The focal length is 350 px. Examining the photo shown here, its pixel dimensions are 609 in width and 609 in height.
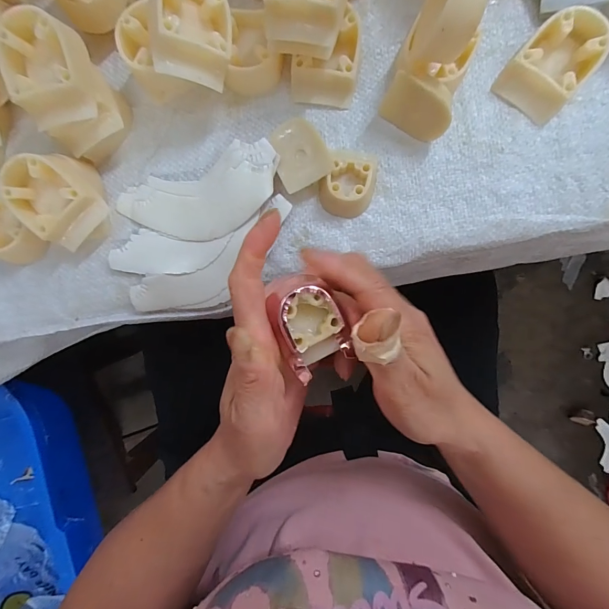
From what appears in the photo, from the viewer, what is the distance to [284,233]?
0.256 meters

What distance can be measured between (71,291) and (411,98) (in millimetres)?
283

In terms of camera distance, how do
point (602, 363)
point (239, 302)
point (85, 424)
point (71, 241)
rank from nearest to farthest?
point (239, 302)
point (71, 241)
point (85, 424)
point (602, 363)

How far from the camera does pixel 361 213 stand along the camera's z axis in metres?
0.253

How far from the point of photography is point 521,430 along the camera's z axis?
0.951 metres

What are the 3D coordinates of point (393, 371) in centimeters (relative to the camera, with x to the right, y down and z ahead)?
(4.3, 3.2, 17.3)

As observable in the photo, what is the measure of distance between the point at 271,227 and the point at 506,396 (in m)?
1.002

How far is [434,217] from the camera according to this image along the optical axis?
252mm

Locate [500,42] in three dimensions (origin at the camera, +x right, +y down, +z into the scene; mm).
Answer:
(137, -185, 248)

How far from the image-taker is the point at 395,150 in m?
0.251

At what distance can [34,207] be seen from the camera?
237 millimetres

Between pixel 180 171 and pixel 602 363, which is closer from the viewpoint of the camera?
pixel 180 171

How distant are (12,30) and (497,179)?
0.329m

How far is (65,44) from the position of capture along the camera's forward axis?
20.1 centimetres

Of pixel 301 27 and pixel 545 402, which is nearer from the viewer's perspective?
pixel 301 27

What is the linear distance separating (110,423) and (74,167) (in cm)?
48.5

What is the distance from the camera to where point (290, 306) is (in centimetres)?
17.6

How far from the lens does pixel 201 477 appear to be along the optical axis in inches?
8.00

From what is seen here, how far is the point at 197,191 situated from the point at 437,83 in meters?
0.174

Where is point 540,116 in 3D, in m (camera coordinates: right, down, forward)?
(0.162, -0.131, 0.245)

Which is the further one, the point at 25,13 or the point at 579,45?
the point at 579,45

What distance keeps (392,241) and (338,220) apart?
0.138 ft

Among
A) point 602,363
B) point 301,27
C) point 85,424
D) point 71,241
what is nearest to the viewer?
point 301,27
